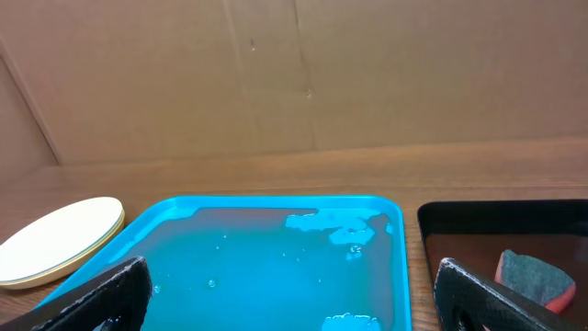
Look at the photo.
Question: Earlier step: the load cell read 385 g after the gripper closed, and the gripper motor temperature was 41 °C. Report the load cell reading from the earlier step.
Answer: 385 g

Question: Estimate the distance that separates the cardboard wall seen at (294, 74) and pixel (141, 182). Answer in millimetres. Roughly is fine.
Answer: 416 millimeters

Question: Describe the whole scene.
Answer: A bright blue tray with wet-looking patches sits in the middle of a brown wooden surface, with off-white round dishes to its left and a black-rimmed tray to its right. The right-hand tray holds a small dark green and red object. A plain tan panel stands behind everything, and dark gripper fingers show at the lower corners.

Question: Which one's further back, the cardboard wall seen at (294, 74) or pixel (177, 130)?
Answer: pixel (177, 130)

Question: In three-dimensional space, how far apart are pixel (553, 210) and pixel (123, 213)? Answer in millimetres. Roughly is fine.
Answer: 590 millimeters

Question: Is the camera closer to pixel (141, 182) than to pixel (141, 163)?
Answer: yes

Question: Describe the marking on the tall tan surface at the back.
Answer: faint vertical crease lines

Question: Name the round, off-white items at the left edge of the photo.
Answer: stacked plates or shallow dishes

